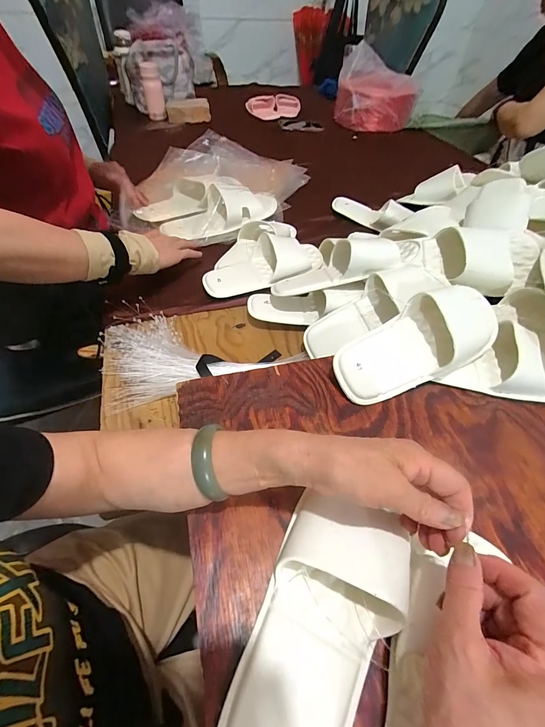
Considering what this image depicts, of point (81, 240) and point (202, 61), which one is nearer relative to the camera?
point (81, 240)

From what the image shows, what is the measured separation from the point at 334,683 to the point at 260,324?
0.434 metres

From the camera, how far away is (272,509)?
0.310 m

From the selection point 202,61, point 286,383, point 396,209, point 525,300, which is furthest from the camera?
point 202,61

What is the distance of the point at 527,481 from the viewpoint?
0.340 metres

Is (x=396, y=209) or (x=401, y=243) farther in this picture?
(x=396, y=209)

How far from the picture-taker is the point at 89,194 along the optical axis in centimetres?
64.2

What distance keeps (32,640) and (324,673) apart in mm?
194

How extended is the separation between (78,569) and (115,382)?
0.231 m

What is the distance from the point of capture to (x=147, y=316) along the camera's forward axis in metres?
0.530

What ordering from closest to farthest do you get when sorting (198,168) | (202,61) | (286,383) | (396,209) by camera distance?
(286,383) < (396,209) < (198,168) < (202,61)

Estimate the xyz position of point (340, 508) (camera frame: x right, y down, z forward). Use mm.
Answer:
(60, 127, 289)

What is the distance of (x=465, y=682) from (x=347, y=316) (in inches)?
15.55

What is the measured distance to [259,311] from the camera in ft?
1.787

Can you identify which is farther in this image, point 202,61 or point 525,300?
point 202,61

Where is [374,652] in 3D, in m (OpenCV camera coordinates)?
(0.077, 0.217, 0.247)

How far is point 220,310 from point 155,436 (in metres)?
0.314

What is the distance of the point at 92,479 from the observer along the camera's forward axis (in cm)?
28.7

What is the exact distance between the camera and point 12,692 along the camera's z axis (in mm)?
184

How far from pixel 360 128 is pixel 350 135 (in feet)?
0.267

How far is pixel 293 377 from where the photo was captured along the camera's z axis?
0.415 meters

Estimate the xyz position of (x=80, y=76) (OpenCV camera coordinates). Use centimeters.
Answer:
(-76.5, -114.3, 130.9)

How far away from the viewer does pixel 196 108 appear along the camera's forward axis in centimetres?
124.2
